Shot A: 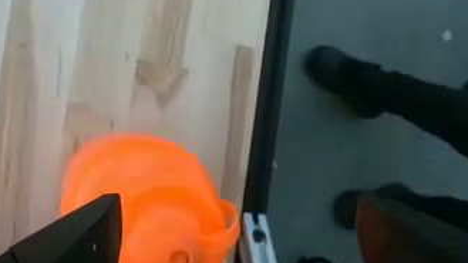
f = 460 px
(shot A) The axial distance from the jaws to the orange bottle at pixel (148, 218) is 4 cm.
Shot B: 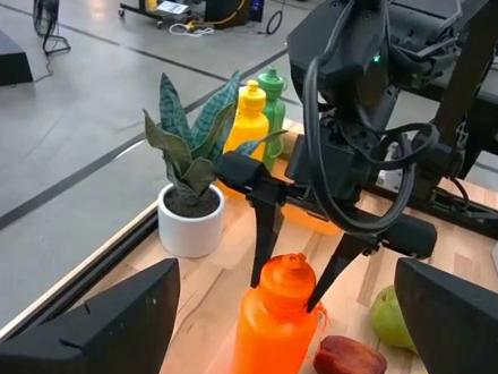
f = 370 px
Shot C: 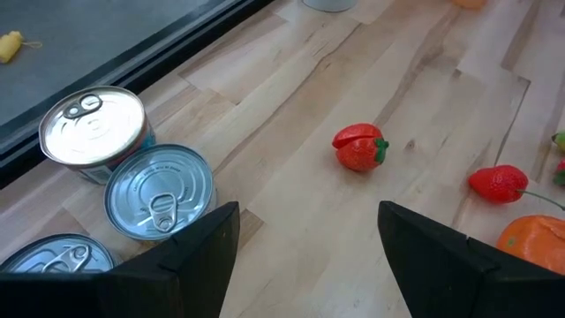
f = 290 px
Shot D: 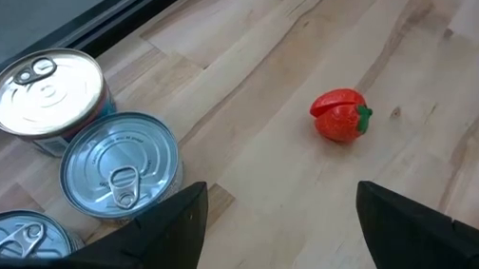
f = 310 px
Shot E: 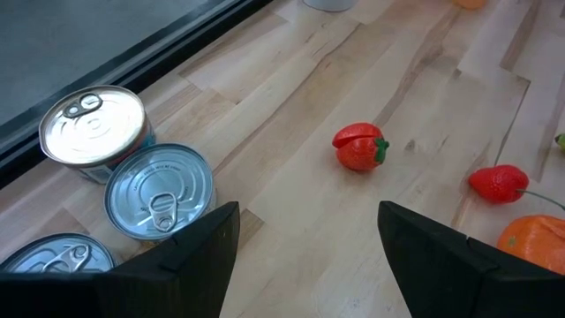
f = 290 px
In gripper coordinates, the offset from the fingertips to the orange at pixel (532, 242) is 18 cm to the right, 7 cm down and 8 cm forward.
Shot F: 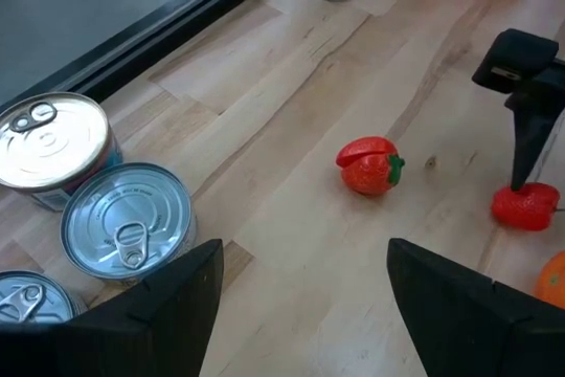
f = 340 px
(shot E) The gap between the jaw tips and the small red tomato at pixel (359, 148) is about 16 cm.
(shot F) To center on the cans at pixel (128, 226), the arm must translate left.
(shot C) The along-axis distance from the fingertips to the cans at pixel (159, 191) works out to 11 cm.
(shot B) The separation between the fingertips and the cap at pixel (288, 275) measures 19 cm.
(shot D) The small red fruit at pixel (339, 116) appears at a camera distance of 25 cm.
